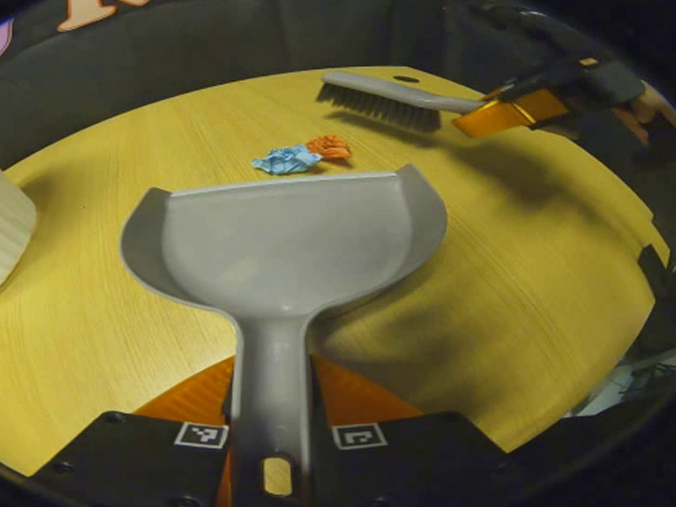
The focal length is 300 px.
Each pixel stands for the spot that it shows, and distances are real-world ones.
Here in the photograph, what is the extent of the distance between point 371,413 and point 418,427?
2.0 cm

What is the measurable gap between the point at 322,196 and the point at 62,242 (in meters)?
0.263

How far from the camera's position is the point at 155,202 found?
0.208m

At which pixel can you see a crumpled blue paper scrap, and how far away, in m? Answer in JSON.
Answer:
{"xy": [285, 160], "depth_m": 0.264}

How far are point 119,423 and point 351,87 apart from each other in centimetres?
36.3

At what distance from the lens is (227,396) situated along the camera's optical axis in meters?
0.091

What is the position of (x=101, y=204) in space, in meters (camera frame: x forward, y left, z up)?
(0.238, 0.246, 0.062)

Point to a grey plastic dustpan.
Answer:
(282,238)

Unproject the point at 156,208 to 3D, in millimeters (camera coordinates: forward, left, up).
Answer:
(208, 146, 43)

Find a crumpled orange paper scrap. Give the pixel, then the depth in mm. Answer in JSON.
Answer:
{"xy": [329, 146], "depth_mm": 276}

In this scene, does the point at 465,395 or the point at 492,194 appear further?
the point at 492,194

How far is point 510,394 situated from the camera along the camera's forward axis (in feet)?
0.511

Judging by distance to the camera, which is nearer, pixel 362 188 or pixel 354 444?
pixel 354 444

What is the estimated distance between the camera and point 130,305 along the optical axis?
17.4 cm

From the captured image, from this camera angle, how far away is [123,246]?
15.6cm

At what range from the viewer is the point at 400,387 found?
158 millimetres

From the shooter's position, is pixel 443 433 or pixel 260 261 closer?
pixel 443 433

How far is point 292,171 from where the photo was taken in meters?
0.271

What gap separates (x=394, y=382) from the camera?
0.160m

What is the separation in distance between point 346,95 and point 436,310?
0.286 meters
